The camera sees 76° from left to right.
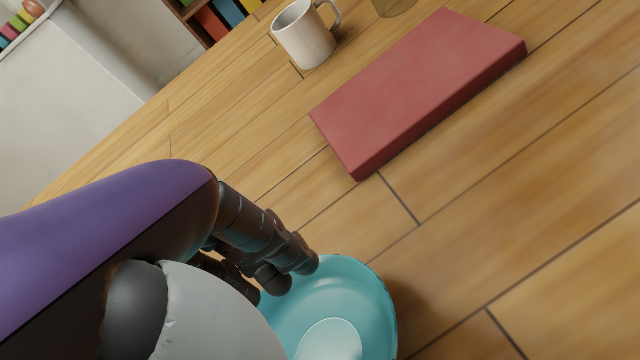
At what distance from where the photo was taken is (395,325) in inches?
13.09

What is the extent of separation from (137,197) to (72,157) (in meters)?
3.690

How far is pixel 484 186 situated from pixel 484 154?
0.140 ft

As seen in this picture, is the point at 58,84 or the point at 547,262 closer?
the point at 547,262

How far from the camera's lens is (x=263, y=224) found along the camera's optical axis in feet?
0.851

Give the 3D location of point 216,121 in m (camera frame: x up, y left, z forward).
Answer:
(0.125, 0.221, 0.882)

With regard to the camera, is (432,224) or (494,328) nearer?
(494,328)

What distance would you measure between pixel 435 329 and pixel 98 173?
1026 millimetres

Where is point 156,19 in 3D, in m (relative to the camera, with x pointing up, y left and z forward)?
(1.436, 1.463, 3.687)

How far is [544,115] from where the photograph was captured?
43.1cm

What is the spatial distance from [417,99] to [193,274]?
441 mm

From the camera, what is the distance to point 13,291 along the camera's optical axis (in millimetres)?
88

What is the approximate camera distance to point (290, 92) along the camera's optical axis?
0.775 metres

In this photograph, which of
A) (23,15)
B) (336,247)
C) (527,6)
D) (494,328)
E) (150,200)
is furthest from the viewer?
(23,15)

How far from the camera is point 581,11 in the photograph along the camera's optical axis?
1.608 ft

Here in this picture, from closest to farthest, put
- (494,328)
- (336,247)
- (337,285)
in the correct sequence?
1. (494,328)
2. (337,285)
3. (336,247)

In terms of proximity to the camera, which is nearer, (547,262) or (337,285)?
(547,262)

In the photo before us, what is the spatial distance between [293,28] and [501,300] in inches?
21.96

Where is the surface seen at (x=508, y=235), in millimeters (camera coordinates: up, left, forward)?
(-50, -171, 374)

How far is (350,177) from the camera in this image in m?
0.539

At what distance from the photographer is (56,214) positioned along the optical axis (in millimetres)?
115

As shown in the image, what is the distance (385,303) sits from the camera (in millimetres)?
364

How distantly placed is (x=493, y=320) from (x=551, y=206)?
116 mm
